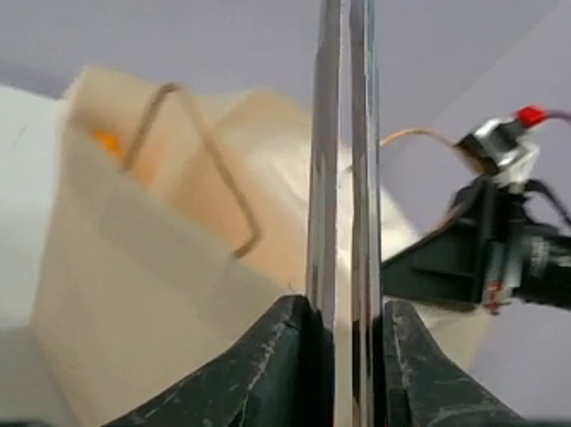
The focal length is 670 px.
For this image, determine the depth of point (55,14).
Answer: 75.6 cm
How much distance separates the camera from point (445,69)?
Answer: 101.0 cm
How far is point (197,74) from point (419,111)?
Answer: 38.3 cm
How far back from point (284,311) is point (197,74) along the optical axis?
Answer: 74.6 cm
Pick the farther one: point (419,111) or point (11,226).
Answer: point (419,111)
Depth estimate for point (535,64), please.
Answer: 97.4 cm
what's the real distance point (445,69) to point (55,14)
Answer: 54.9 cm
